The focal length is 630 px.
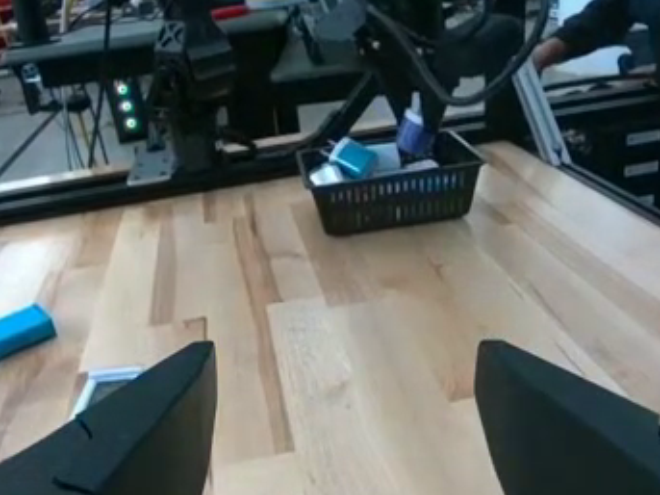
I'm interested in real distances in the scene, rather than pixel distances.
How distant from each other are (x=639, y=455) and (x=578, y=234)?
477 mm

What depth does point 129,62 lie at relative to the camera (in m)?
0.937

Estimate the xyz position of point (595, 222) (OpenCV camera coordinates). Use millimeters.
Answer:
(219, -21, 528)

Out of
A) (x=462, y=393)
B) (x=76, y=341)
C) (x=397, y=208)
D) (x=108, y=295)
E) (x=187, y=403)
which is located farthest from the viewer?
(x=397, y=208)

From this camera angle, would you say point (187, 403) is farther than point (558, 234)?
No

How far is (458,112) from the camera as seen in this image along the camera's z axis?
80.1cm

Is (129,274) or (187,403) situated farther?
(129,274)

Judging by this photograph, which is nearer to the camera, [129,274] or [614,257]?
[614,257]

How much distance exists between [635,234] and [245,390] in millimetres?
333

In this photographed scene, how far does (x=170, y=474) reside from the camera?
7.6 cm

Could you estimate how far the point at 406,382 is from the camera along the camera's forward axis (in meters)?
0.362

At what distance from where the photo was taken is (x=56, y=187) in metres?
0.728

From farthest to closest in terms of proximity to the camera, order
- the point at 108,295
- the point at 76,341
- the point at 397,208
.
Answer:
the point at 397,208 → the point at 108,295 → the point at 76,341

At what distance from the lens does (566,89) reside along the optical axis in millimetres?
812

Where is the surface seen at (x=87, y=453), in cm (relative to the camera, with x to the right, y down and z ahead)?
(-2.5, 2.2, 6.4)

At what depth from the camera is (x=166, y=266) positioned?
537 mm

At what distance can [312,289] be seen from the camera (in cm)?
47.4

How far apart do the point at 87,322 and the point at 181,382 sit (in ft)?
1.359

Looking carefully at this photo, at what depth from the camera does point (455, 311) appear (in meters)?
0.426

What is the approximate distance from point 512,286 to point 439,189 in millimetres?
132

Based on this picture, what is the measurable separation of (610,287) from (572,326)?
5.7 centimetres

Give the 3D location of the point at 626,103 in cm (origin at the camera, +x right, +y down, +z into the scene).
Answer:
(35.0, -17.1, 76.0)

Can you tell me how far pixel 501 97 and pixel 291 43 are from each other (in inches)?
19.05
